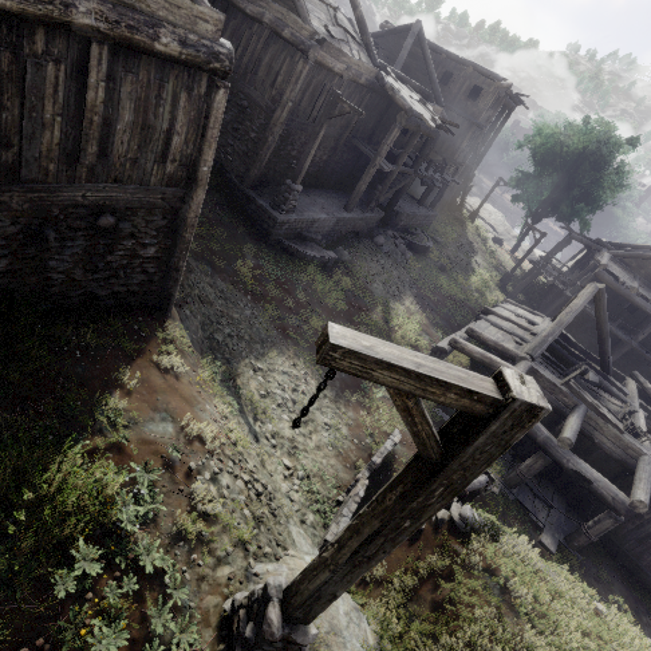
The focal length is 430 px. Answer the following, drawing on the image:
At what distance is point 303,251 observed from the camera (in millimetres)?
16785

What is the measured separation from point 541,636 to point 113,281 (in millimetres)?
8945

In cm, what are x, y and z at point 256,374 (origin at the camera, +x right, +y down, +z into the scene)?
(-194, 130, 1194)

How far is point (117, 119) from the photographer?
578 cm

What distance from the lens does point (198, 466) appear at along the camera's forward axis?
685cm

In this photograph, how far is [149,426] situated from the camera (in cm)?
682

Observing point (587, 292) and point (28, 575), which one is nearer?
point (28, 575)

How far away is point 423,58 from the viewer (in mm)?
25184

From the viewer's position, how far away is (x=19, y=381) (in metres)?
6.13

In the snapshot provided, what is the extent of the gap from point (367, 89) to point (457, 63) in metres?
14.7

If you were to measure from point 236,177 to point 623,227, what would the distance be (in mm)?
75959

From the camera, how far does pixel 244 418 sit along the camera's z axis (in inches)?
408

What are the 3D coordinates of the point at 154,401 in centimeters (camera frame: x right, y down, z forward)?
(-292, 125, 726)

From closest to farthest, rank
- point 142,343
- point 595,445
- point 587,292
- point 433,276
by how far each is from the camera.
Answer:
point 142,343 → point 595,445 → point 587,292 → point 433,276

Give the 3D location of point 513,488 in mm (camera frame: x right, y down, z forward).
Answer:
(6154, 5271, 15099)

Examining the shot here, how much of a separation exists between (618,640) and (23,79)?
12.3 meters

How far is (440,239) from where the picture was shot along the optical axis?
96.2 feet

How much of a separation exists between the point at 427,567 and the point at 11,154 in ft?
30.3

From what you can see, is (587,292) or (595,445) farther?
(587,292)

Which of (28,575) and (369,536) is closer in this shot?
(369,536)

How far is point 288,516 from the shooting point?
8.74m

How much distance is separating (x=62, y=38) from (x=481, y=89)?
3222cm

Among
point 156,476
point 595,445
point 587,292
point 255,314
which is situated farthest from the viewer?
point 587,292
